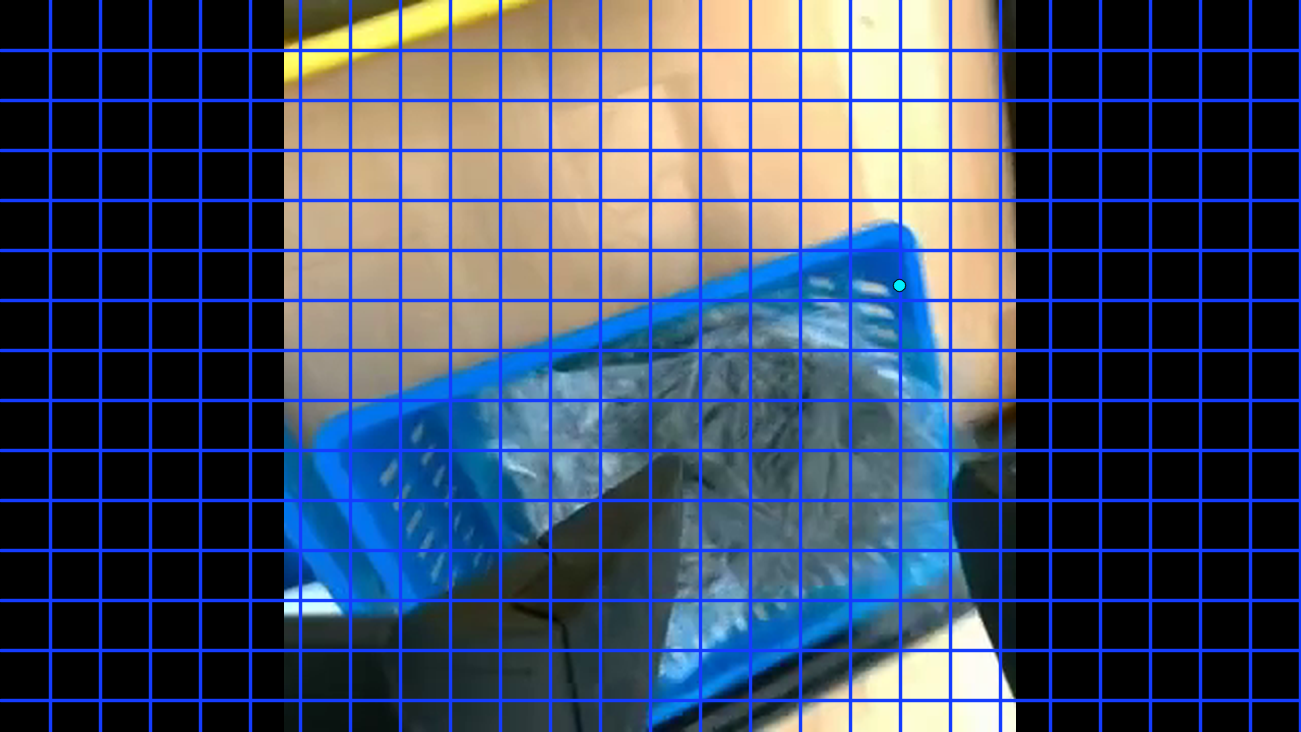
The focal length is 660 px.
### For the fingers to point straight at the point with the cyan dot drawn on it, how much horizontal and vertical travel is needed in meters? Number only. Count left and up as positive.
(-0.031, +0.013)

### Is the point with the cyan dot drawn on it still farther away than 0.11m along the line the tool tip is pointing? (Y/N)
N

